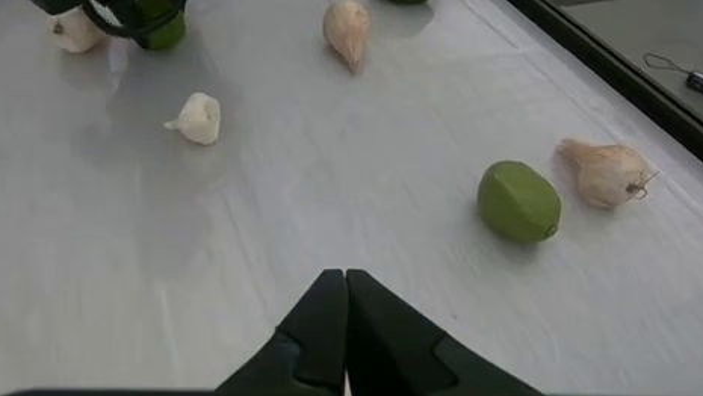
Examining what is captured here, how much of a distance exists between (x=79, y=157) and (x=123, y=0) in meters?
0.121

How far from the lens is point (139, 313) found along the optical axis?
0.261 metres

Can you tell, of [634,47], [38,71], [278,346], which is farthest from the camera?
[634,47]

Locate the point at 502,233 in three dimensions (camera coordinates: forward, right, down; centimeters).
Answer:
(34.1, 10.1, 2.4)

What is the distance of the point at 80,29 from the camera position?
1.263 feet

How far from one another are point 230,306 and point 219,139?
0.139 metres

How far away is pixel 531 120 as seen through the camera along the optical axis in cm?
43.0

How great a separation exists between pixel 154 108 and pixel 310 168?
0.135m

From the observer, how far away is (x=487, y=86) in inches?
17.85

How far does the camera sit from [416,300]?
11.69 inches

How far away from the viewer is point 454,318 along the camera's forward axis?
0.294 meters

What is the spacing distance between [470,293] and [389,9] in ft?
1.103

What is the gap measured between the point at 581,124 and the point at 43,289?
1.389ft

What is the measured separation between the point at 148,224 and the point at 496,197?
223 mm

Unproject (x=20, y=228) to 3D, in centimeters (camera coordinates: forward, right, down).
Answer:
(28.2, -20.5, 1.9)

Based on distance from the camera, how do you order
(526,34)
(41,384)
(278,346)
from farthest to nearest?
(526,34) > (41,384) > (278,346)

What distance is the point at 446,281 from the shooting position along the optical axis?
12.15 inches

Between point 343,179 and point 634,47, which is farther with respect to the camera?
point 634,47

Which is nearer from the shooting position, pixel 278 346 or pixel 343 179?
pixel 278 346

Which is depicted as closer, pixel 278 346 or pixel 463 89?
pixel 278 346

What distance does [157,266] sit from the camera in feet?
0.924

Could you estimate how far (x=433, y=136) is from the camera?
1.302ft

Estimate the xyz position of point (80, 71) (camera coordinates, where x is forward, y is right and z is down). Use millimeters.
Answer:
(386, -225, -106)
